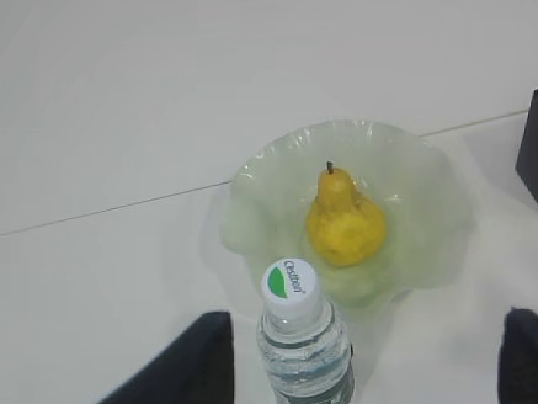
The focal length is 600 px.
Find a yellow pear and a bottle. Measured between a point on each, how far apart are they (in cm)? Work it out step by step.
Yellow pear: at (345, 223), depth ≈ 51.0 cm
Bottle: at (301, 336), depth ≈ 35.2 cm
Offset in the image plane ≈ 6.3 cm
Depth offset = 51.0 - 35.2 = 15.8 cm
Total distance = √(offset in the image plane² + depth offset²) = √(6.3² + 15.8²) = 17.0 cm
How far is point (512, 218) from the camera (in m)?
0.582
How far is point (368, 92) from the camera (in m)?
0.708
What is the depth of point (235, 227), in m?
0.526
